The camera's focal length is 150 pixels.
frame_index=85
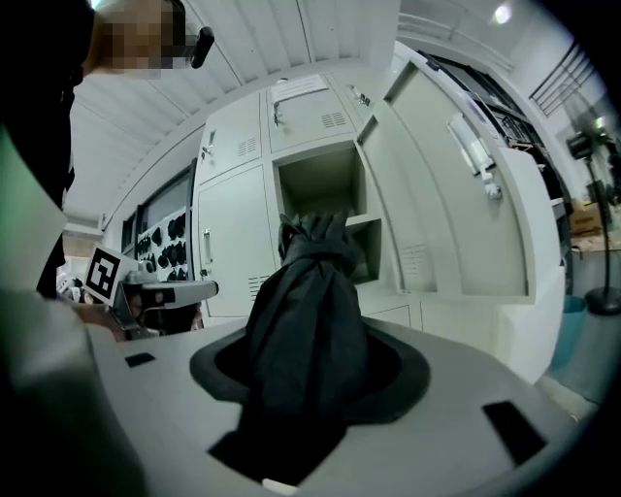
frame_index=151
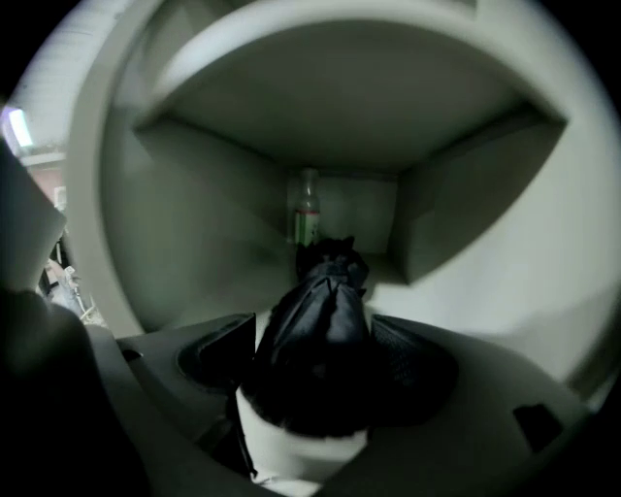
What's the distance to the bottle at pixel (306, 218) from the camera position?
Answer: That's 35.8 centimetres.
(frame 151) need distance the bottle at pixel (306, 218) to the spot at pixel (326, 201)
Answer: They're about 7.6 centimetres apart.
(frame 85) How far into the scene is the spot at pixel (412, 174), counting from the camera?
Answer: Close to 22.2 centimetres.
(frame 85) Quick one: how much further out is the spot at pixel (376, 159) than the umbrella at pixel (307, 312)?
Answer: Around 22.6 centimetres deeper.
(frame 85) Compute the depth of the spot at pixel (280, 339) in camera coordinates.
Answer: I'd say 7.2 centimetres.
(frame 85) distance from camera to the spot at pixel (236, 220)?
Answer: Depth: 38.4 centimetres.
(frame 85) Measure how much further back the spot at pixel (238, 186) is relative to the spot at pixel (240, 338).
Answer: My estimate is 32.5 centimetres.
